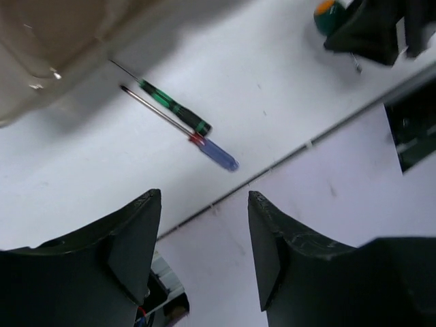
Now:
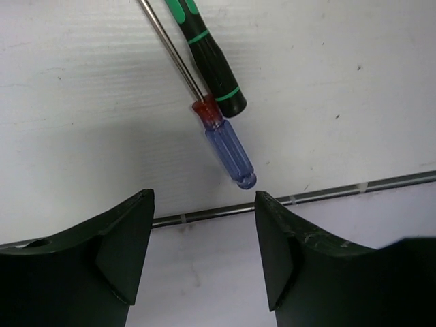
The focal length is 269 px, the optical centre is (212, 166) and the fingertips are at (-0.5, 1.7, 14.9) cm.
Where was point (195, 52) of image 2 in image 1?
[178, 115]
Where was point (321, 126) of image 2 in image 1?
[259, 122]
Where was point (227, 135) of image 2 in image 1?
[212, 146]
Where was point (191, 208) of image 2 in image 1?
[213, 196]
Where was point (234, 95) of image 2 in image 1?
[203, 125]
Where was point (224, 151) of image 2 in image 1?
[214, 155]
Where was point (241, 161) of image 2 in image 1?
[226, 157]
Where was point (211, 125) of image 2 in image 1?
[201, 145]
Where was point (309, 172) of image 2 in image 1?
[270, 150]
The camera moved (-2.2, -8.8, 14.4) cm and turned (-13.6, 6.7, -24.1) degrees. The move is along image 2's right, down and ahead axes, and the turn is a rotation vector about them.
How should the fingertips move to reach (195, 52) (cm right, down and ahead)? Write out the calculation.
Match in image 1: (178, 115)
Lens distortion: small
Corrected for the turn = (178, 115) rotated by (13.6, -6.7, 24.1) degrees = (183, 27)
Shift in y = 27 − 52 = -25 px
Pixels from centre = 27 − 166 = -139 px
Depth = (focal length × move down − pixels from centre × move ahead) / shift = (269 × (-8.8) − (-139) × 14.4) / (-25) = (-2367.2 − (-2001.6)) / (-25) = -365.6 / (-25) = 14.6 cm
Right of the camera = (x − centre x) × depth / focal length = (195 − 212) × 14.6 / 269 = -0.9 cm
Down from the camera = (y − centre y) × depth / focal length = (52 − 166) × 14.6 / 269 = -6.2 cm
From the fingertips = (right, down, depth) − fingertips = (-0.9, -6.2, 14.6) − (-0.5, 1.7, 14.9) = (-0.4, -7.9, -0.3) cm
Between the fingers? no
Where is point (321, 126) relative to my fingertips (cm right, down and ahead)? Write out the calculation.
Match in image 1: (259, 122)
Lens distortion: small
Corrected for the turn = (259, 122) rotated by (13.6, -6.7, 24.1) degrees = (258, 74)
Shift in x = 258 − 321 = -63 px
Pixels from centre = 258 − 212 = 46 px
Depth = (focal length × move right − pixels from centre × move ahead) / shift = (269 × (-2.2) − 46 × 14.4) / (-63) = (-591.8 − 662.4) / (-63) = -1254.2 / (-63) = 19.9 cm
Right of the camera = (x − centre x) × depth / focal length = (321 − 212) × 19.9 / 269 = 8.1 cm
Down from the camera = (y − centre y) × depth / focal length = (126 − 166) × 19.9 / 269 = -3.0 cm
From the fingertips = (right, down, depth) − fingertips = (8.1, -3.0, 19.9) − (-0.5, 1.7, 14.9) = (8.6, -4.7, 5.0) cm
Between the fingers? no
